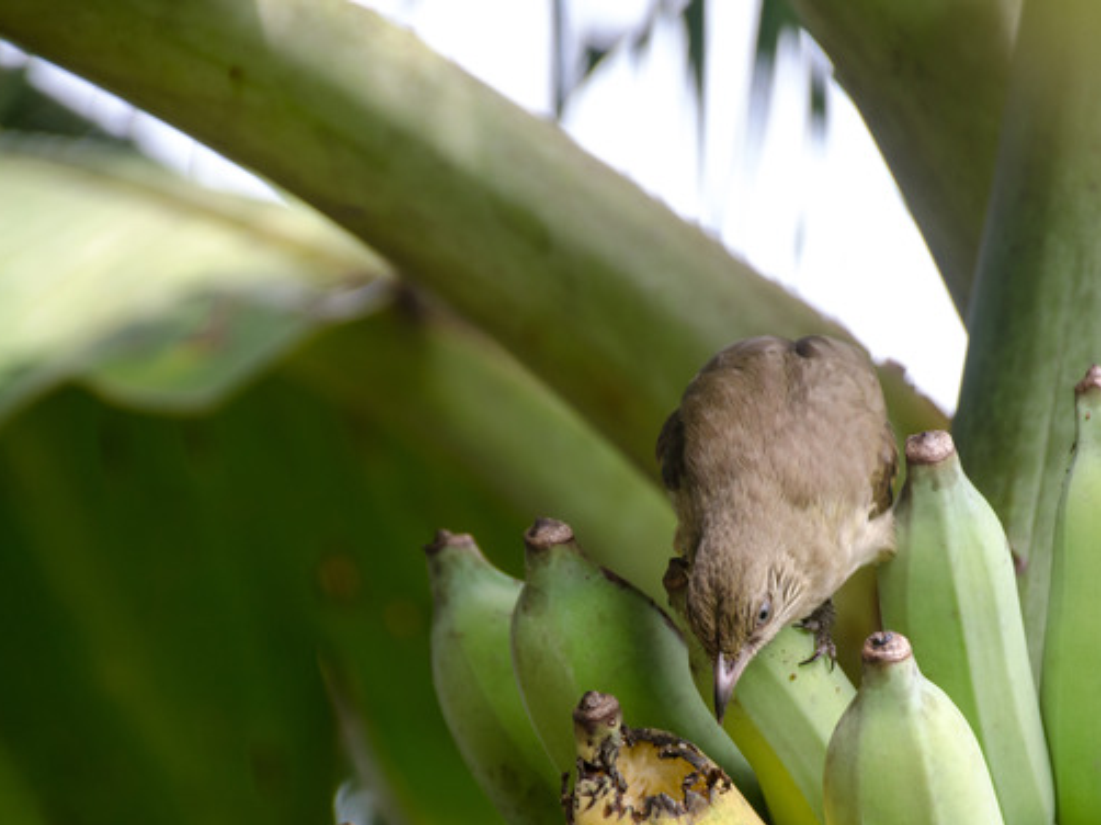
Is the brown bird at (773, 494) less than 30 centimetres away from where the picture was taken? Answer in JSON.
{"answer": false}
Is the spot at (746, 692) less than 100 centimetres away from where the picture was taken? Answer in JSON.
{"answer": true}
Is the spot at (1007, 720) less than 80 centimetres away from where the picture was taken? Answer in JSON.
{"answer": true}
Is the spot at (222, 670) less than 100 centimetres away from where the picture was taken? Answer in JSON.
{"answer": true}
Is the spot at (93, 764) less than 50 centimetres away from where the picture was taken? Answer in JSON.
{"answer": false}
